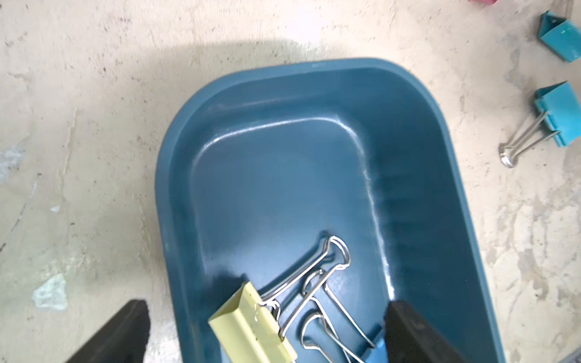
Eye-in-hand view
| how much farther the spot at pixel (535, 72) is than the spot at pixel (199, 113) | 18 centimeters |
| how much farther the spot at pixel (563, 302) is than the spot at pixel (9, 178) | 15 centimeters |
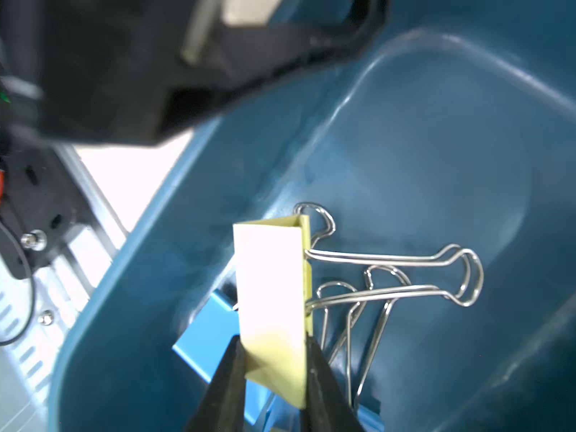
| how much farther the spot at pixel (491, 404) is than the spot at pixel (242, 366) | 4 centimeters |
| how much farther the spot at pixel (493, 61) is than the spot at pixel (140, 275) | 3 centimeters |
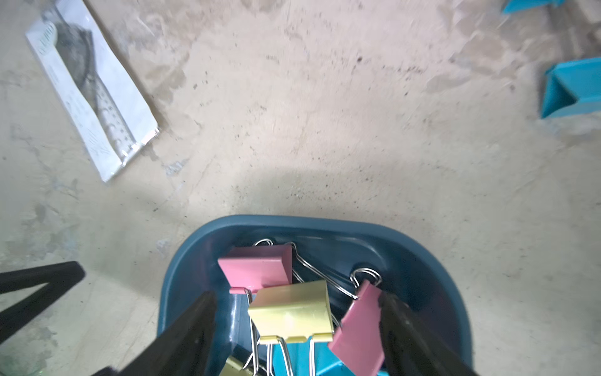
| how much farther the spot at pixel (455, 196) is than the spot at pixel (315, 338) | 2 centimeters |
| how much farther the spot at pixel (90, 282) is than the spot at pixel (254, 274) | 6 centimeters |
